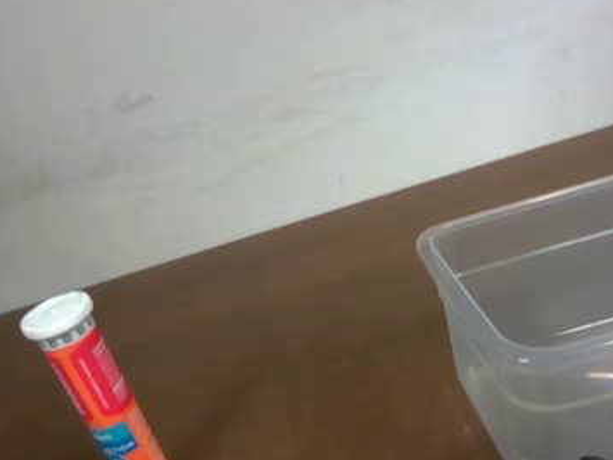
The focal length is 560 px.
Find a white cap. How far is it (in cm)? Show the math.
Location: (64, 310)
Opposite edges: (23, 332), (89, 299)
Span in pixels = √((89 − 23)² + (332 − 299)²) = 74 px
Physical span ≈ 3.3 cm
Distance from the camera = focal length × physical span / span in pixels = 560 × 3.3 / 74 = 25.0 cm
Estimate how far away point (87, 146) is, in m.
0.566
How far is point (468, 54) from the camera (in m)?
0.585
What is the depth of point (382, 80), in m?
0.583
